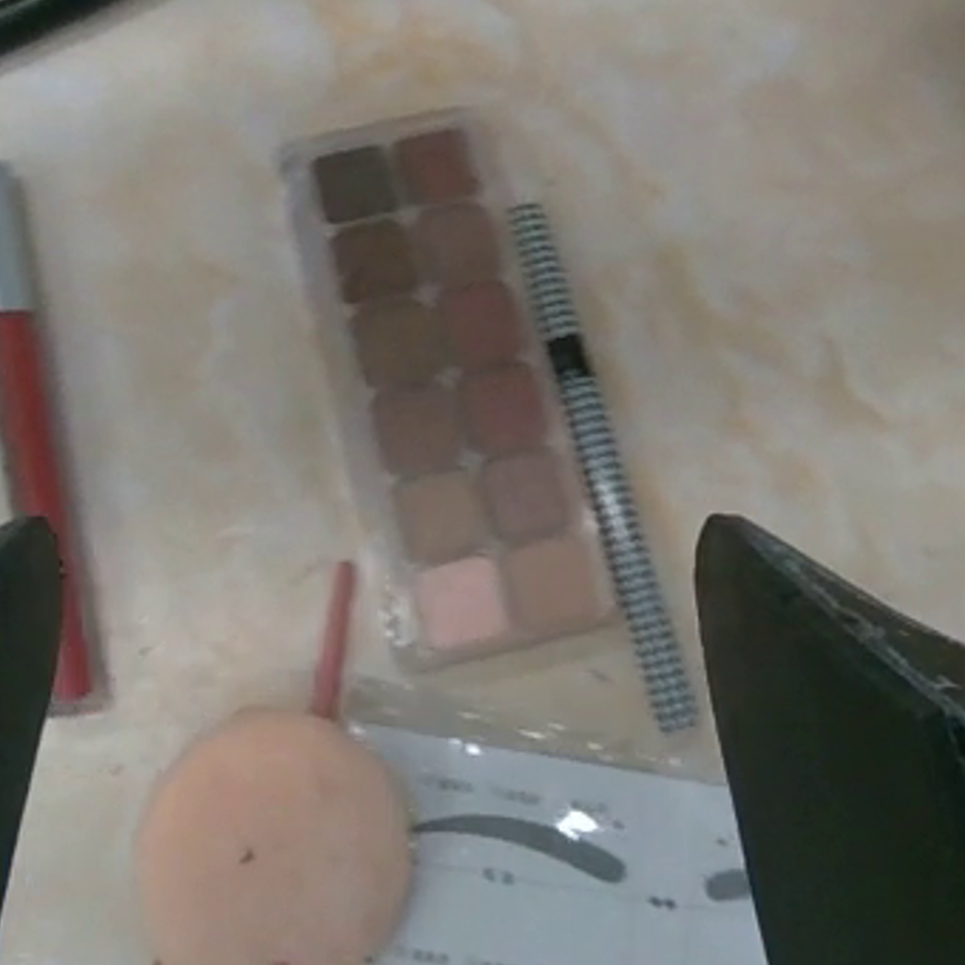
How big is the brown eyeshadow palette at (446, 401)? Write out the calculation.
Real size ≈ 13.3 cm
Edge pixels: (372, 126), (512, 647)
Size in the image = √((512 − 372)² + (647 − 126)²) = 539 px
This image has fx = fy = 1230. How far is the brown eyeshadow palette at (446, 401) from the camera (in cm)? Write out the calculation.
Distance from the camera = focal length × real size / size in the image = 1230 × 13.3 / 539 = 30.4 cm
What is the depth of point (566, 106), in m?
0.32
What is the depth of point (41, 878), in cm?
26.7
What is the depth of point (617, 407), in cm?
29.9
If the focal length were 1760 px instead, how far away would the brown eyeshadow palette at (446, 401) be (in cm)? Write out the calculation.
Distance from the camera = focal length × real size / size in the image = 1760 × 13.3 / 539 = 43.4 cm
